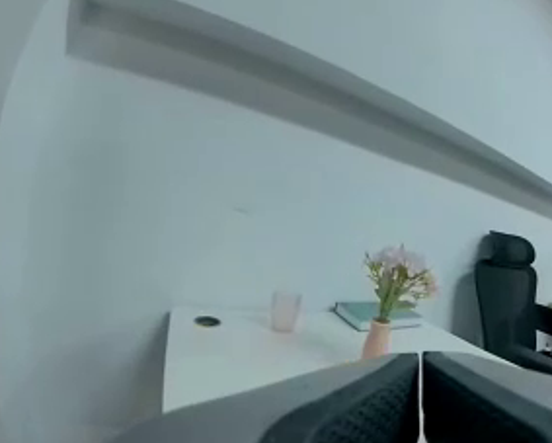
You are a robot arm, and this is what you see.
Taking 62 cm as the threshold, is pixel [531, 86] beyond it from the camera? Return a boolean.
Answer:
True
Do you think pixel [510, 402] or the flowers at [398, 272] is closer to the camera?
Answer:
Pixel [510, 402]
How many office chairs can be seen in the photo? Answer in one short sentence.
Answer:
There is one office chair.
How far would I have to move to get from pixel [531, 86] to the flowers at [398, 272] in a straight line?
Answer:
About 139.2 cm
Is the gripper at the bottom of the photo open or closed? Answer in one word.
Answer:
Closed
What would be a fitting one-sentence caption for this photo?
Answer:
A robot gripper faces a white desk holding a few everyday items beside a plain wall.
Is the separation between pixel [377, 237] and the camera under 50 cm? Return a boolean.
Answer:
False
